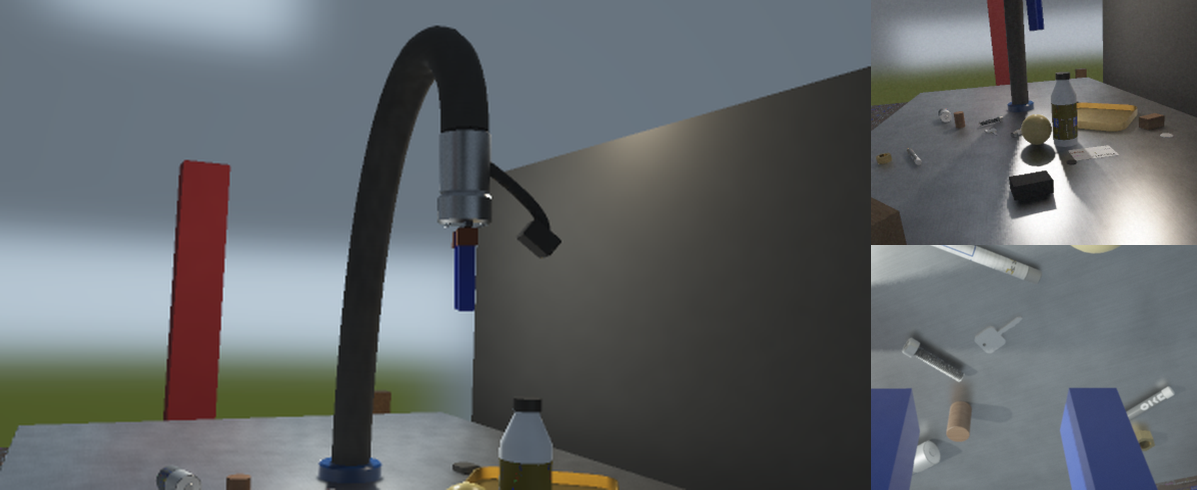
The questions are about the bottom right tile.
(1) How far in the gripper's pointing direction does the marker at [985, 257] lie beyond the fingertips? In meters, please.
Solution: 0.226
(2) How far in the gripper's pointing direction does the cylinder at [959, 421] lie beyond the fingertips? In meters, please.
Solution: 0.201
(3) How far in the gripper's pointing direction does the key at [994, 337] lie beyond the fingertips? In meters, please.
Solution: 0.233
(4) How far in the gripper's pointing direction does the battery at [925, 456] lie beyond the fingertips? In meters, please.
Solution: 0.205
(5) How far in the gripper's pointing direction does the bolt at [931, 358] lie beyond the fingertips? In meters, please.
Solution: 0.225
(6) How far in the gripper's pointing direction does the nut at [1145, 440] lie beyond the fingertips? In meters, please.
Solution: 0.212
